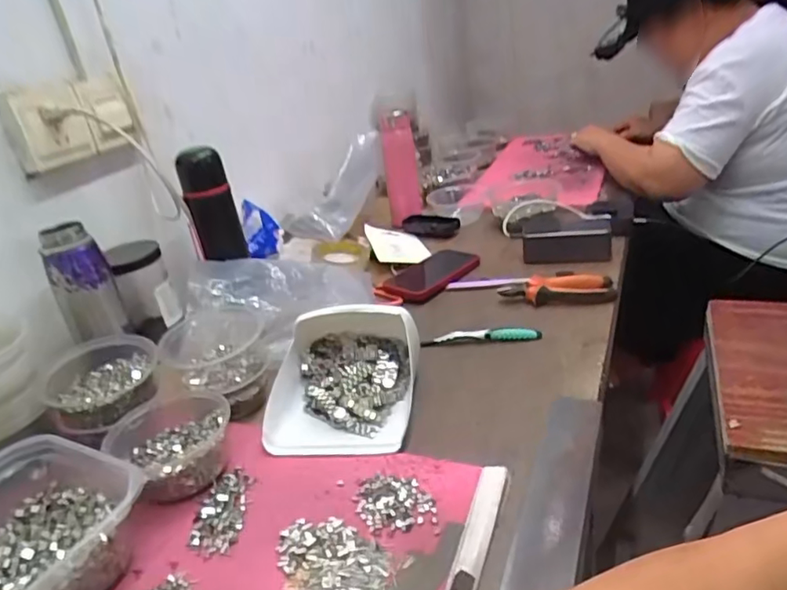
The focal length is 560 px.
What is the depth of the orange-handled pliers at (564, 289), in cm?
78.6
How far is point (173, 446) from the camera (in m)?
0.54
